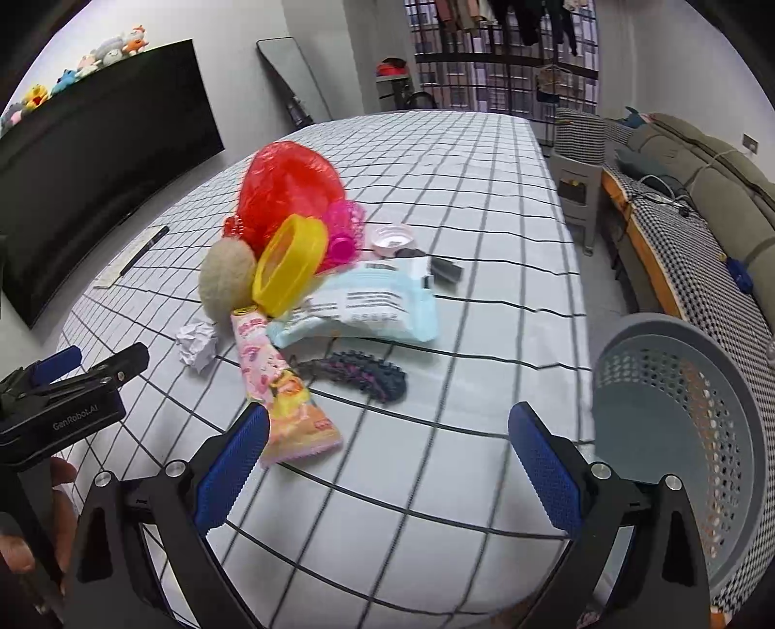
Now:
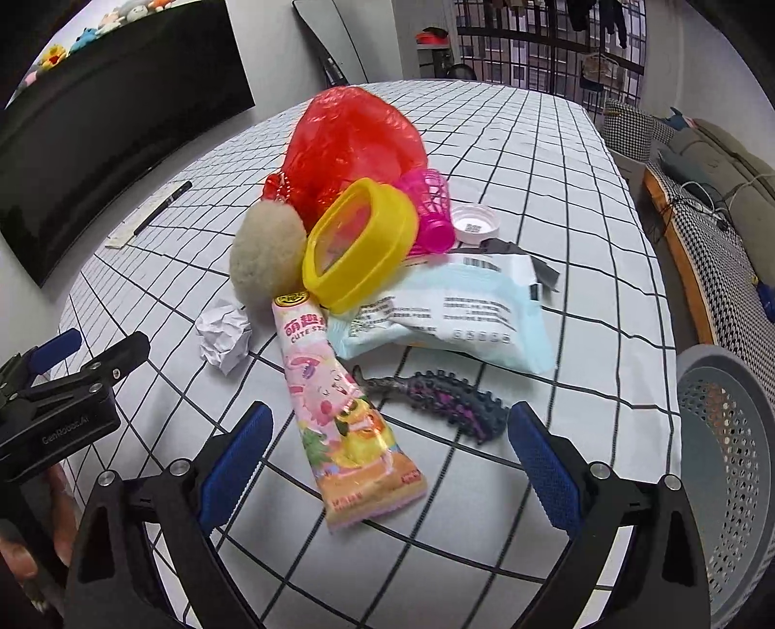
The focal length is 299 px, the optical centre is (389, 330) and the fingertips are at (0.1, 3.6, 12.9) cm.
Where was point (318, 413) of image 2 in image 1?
[259, 385]
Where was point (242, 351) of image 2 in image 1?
[210, 353]
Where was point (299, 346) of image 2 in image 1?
[247, 340]
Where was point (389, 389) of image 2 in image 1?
[312, 367]
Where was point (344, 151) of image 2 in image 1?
[283, 194]
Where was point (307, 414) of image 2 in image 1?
[252, 388]
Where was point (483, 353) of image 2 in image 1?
[378, 331]
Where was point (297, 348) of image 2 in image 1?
[246, 342]
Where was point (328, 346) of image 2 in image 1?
[266, 337]
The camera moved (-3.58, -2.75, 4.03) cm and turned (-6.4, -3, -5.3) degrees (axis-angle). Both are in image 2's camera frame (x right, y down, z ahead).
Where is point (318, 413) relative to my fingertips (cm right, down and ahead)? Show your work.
Match in image 1: (259, 385)
Lens distortion: small
With the camera's turn undone = (259, 385) rotated by (6.4, 3, 5.3) degrees = (276, 339)
Disparity in y = 339 - 413 = -74 px
Pixels from centre = 339 - 330 = 9 px
Depth = (focal length * move down - pixels from centre * move ahead) / disparity = (299 * (-2.75) - 9 * 4.03) / (-74) = (-822.25 - 36.27) / (-74) = -858.52 / (-74) = 11.6 cm
Right of the camera ≈ -2.9 cm
Down from the camera ≈ 3.4 cm
Offset = (right, down, depth) - fingertips = (-2.9, 3.4, 11.6) - (0.1, 3.6, 12.9) = (-3.0, -0.2, -1.3) cm
If I closed now, would that point be between the fingertips? maybe
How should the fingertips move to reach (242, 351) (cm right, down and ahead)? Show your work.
Match in image 1: (210, 353)
Lens distortion: large, but it has little effect on this depth
With the camera's turn undone = (210, 353) rotated by (6.4, 3, 5.3) degrees = (231, 304)
Disparity in y = 304 - 351 = -47 px
Pixels from centre = 304 - 330 = -26 px
Depth = (focal length * move down - pixels from centre * move ahead) / disparity = (299 * (-2.75) - (-26) * 4.03) / (-47) = (-822.25 - (-104.78)) / (-47) = -717.47 / (-47) = 15.3 cm
Right of the camera ≈ -8.2 cm
Down from the camera ≈ 1.2 cm
Offset = (right, down, depth) - fingertips = (-8.2, 1.2, 15.3) - (0.1, 3.6, 12.9) = (-8.3, -2.4, 2.4) cm
If I closed now, would that point be between the fingertips? no
